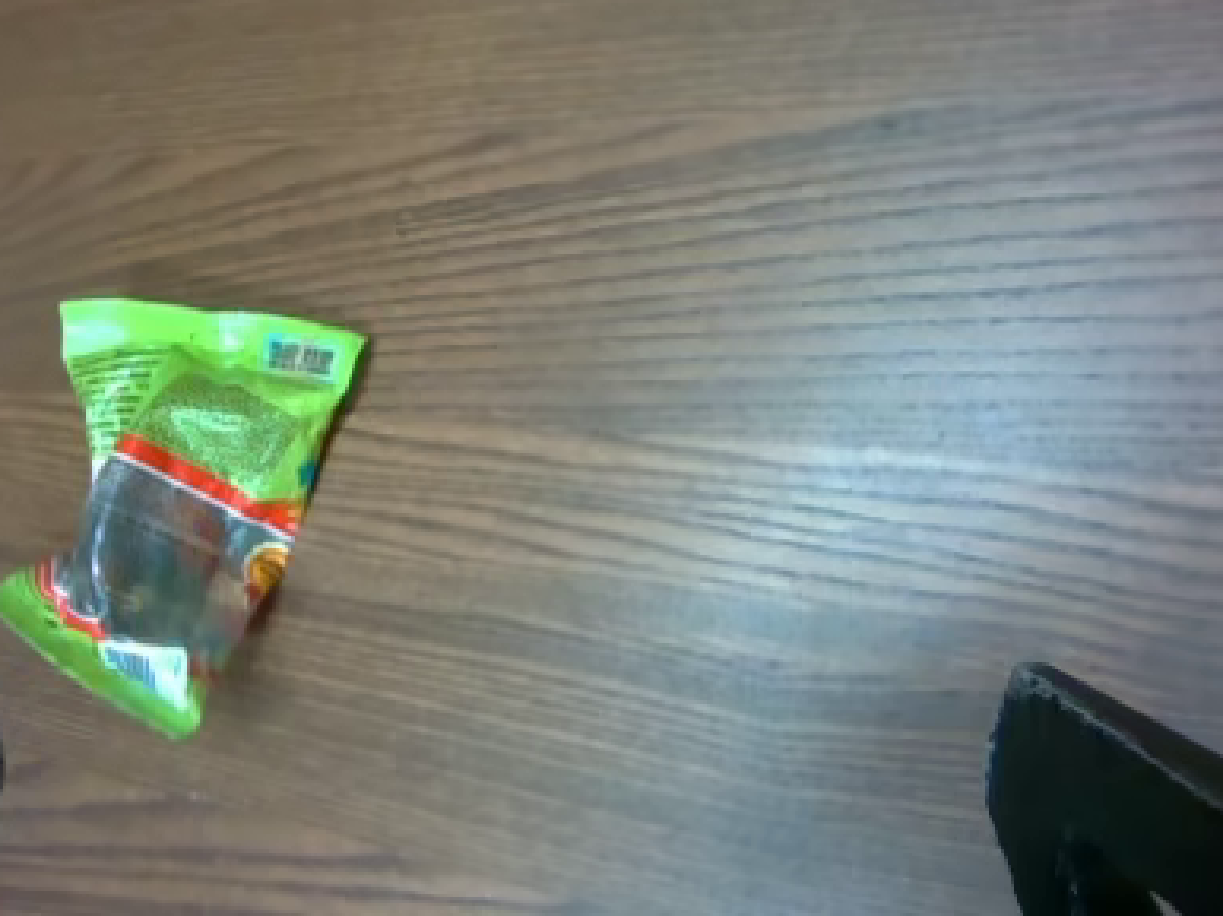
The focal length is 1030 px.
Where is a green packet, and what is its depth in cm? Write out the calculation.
Position in the image: (213, 391)
Edges: (91, 692), (218, 313)
Apparent span = sqrt((218 - 91)^2 + (692 - 313)^2) = 400 px
True span: about 15.5 cm
Depth = focal length * true span / apparent span = 1030 * 15.5 / 400 = 39.9 cm
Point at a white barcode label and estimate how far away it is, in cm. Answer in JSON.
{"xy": [150, 664], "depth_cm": 37.3}
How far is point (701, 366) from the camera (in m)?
0.372
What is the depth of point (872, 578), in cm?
33.7
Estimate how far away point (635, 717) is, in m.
0.360
